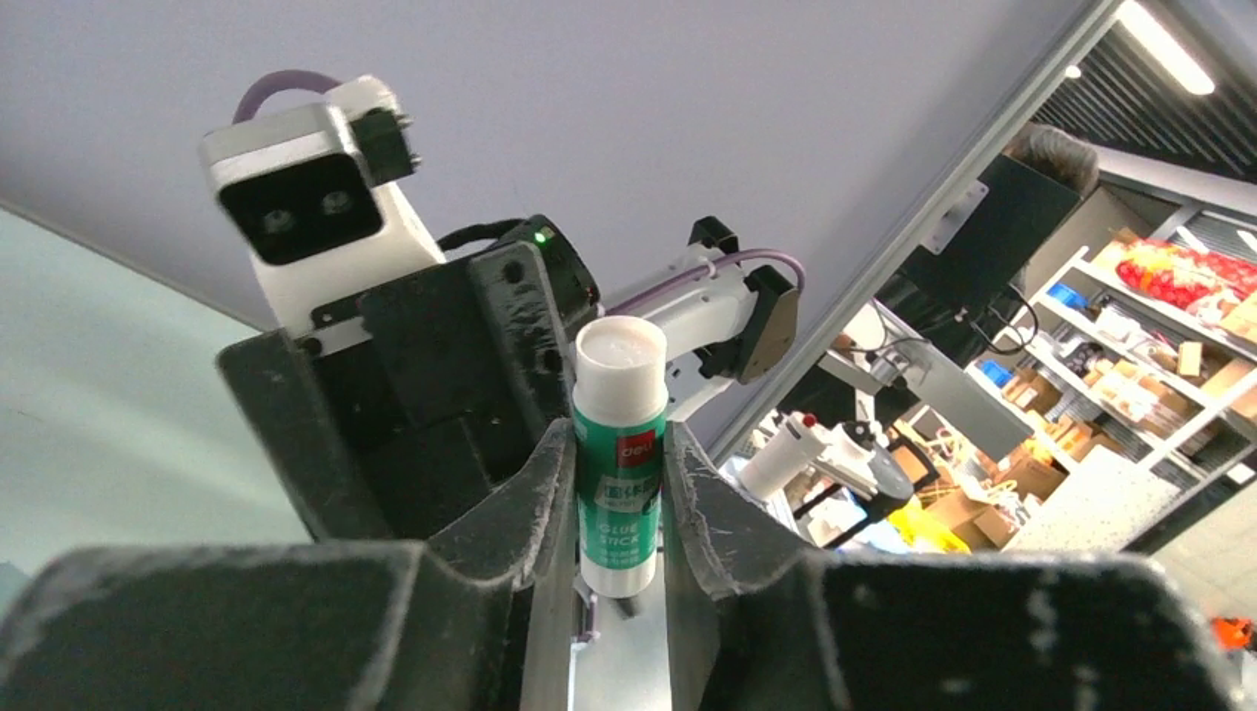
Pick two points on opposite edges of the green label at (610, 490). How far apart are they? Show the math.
True span ≈ 1.2 cm
Opposite edges: (578, 490), (658, 492)
Apparent span = sqrt((658 - 578)^2 + (492 - 490)^2) = 80 px
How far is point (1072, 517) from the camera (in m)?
3.285
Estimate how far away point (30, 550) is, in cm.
45.6
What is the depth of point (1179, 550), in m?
3.287
